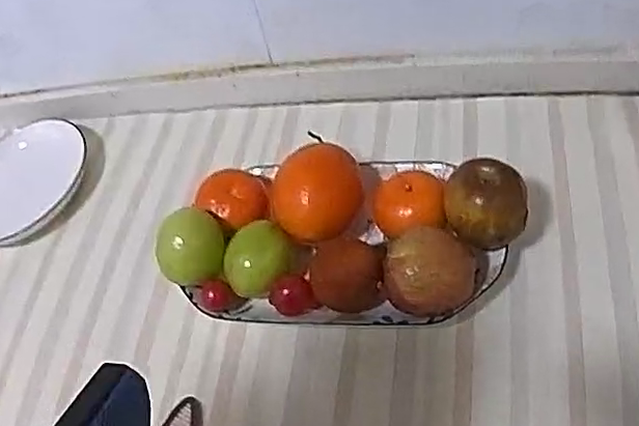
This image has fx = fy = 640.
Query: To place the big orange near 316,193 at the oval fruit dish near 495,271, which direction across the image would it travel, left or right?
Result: right
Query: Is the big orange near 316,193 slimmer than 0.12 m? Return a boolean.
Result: true
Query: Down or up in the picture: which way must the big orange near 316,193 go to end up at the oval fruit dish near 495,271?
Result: down
